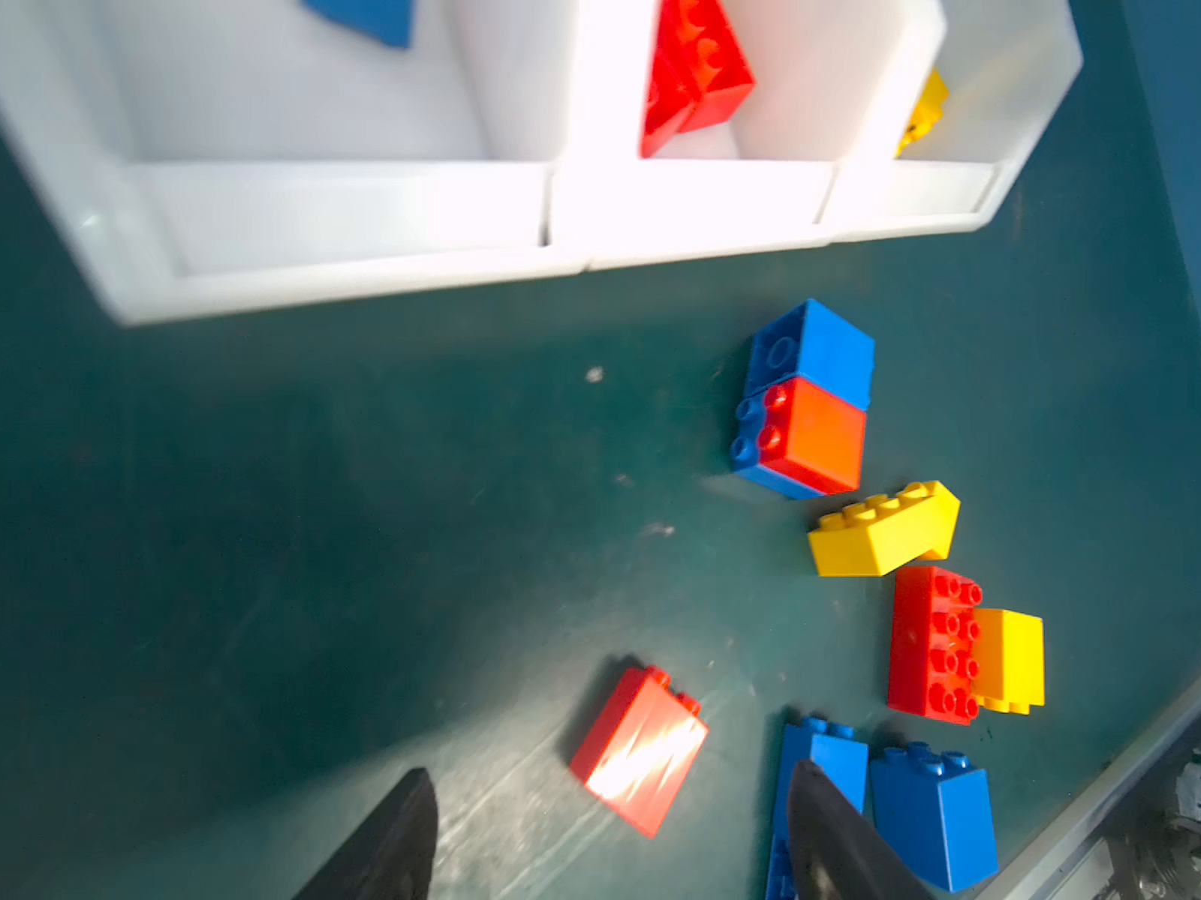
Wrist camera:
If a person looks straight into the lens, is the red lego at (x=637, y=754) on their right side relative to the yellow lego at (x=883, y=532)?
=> yes
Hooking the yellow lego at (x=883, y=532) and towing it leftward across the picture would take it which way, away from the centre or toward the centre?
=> toward the centre
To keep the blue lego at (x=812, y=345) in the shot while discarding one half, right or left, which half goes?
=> left
